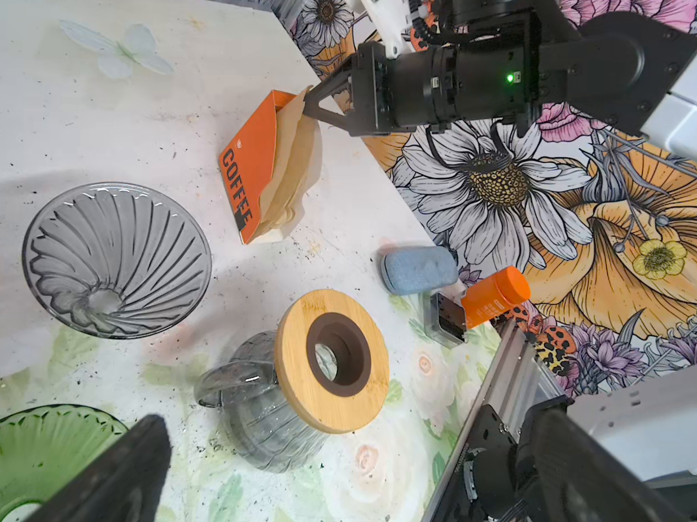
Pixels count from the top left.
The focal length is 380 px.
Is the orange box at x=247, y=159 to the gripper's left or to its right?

left

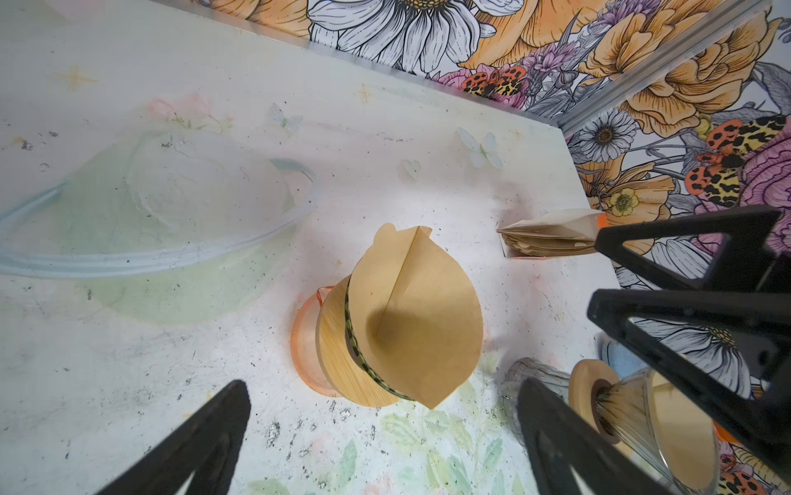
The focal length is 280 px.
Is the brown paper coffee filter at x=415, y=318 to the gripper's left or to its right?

right

